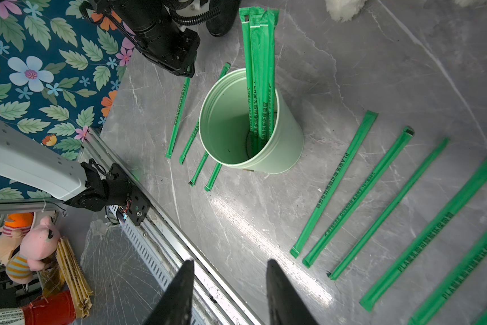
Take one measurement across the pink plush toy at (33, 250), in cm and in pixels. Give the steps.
True size ≈ 8.8 cm
Edges: (21, 242), (44, 258)
Apparent size = √((44 − 21)² + (258 − 242)²) = 28 px
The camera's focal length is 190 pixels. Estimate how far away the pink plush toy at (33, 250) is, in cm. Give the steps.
Depth = focal length × true size / apparent size = 190 × 8.8 / 28 = 59.7 cm
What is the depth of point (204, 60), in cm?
45.5
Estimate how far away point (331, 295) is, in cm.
28.1
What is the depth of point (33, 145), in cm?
32.6
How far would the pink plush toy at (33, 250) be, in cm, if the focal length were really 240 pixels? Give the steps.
Depth = focal length × true size / apparent size = 240 × 8.8 / 28 = 75.4 cm
